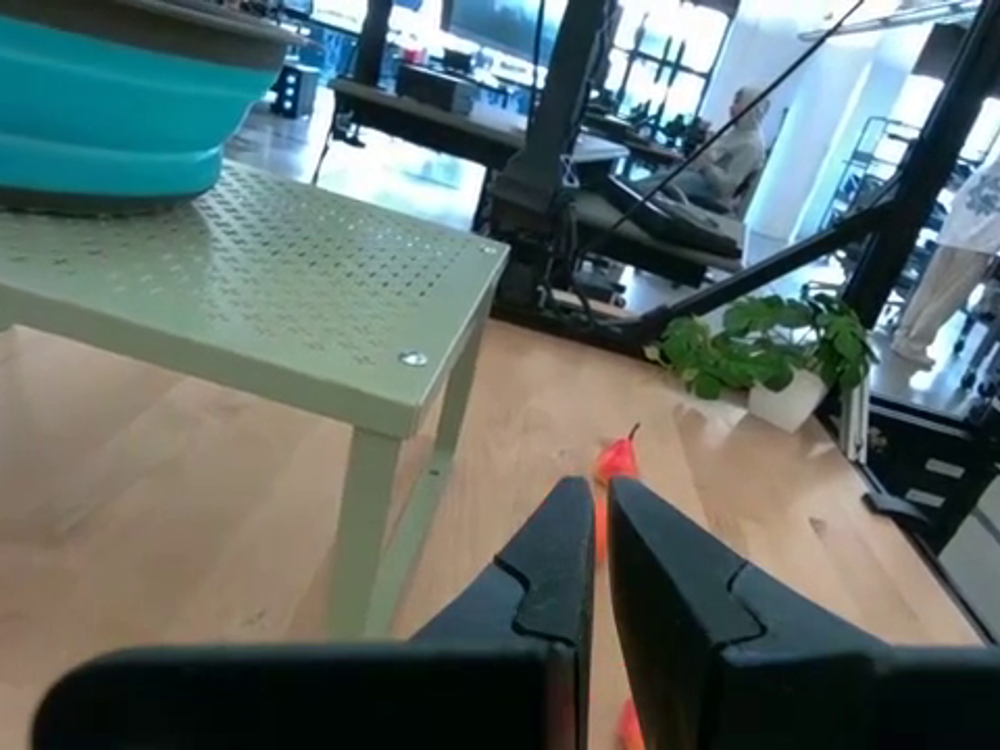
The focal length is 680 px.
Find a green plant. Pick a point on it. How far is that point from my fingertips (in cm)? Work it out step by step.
Where the fingertips would meet: pixel (595, 500), depth ≈ 11.0 cm
Green plant: pixel (784, 334), depth ≈ 67.1 cm
Ahead = object depth - fingertip depth = 67.1 - 11.0 = 56.1 cm
Right of the fingertips ≈ 24.1 cm
Down from the fingertips ≈ -6.7 cm
Straight-line distance = √(ahead² + right² + down²) = √(56.1² + 24.1² + (-6.7)²) = 61.4 cm
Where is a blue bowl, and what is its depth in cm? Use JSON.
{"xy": [30, 115], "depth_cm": 21.6}
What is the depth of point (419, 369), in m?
0.214
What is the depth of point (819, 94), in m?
4.293
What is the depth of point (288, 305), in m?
0.228
